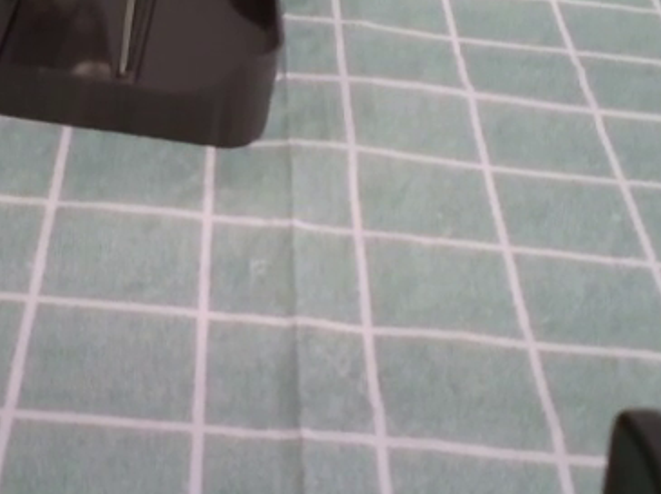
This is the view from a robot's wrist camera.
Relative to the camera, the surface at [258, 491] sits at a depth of 276 millimetres.
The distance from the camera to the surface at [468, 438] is 302 millimetres.
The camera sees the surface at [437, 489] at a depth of 288 millimetres.
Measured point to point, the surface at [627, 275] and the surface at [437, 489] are 115 millimetres apart.
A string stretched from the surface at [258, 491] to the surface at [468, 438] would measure 61 millimetres.
